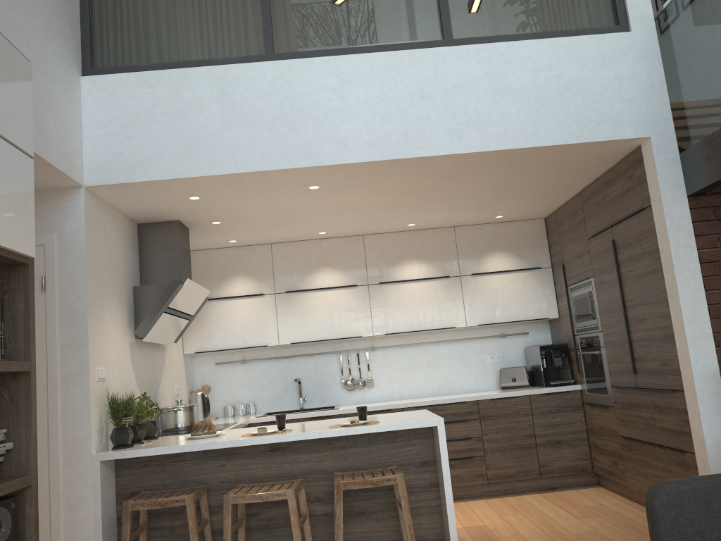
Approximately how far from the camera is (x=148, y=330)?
4300 millimetres

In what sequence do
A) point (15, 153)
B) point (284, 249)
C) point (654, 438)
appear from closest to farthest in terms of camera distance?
point (15, 153)
point (654, 438)
point (284, 249)

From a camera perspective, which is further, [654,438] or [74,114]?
[654,438]

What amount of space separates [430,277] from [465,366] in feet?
3.11

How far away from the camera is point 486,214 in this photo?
217 inches

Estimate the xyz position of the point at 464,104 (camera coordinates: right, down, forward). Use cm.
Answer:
(64, -102, 385)

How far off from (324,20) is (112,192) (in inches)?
67.7

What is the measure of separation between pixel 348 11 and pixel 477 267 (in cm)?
270

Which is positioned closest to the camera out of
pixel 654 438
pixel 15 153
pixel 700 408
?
pixel 15 153

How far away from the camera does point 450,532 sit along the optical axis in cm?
345

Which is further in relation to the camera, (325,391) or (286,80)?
(325,391)

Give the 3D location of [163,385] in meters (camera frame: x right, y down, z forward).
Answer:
(-1.56, 0.91, 4.95)

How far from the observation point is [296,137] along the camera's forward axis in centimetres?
379

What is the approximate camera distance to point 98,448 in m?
3.58

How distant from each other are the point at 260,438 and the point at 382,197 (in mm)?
1989

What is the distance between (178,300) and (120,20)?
188cm

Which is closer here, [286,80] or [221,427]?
[286,80]

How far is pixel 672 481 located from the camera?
90.1 inches

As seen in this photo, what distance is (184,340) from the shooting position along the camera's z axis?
5.65 meters

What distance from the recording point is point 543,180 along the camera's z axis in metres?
4.59

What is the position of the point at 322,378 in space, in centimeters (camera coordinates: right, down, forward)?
(-36, 103, 593)

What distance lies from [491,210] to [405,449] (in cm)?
244

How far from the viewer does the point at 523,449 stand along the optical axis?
5.30 m
